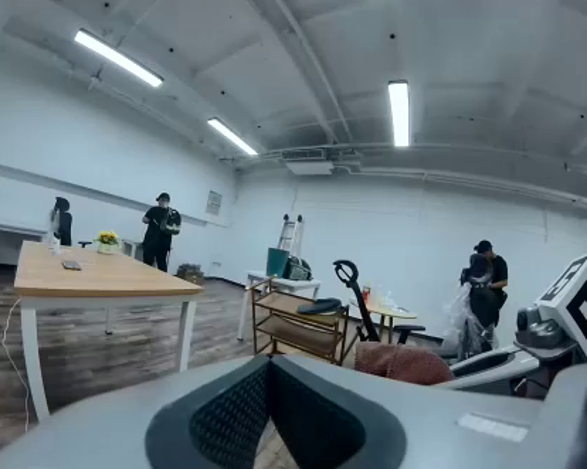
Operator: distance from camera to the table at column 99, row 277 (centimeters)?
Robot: 67.4 centimeters.
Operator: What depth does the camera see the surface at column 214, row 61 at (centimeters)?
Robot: 241.2 centimeters.
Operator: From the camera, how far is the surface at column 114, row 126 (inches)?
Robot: 105.1 inches.
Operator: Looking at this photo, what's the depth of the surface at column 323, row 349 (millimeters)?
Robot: 1323 millimeters.
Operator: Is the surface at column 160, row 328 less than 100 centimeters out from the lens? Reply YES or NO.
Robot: NO.
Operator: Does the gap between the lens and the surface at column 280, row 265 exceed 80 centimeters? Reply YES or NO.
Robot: YES.
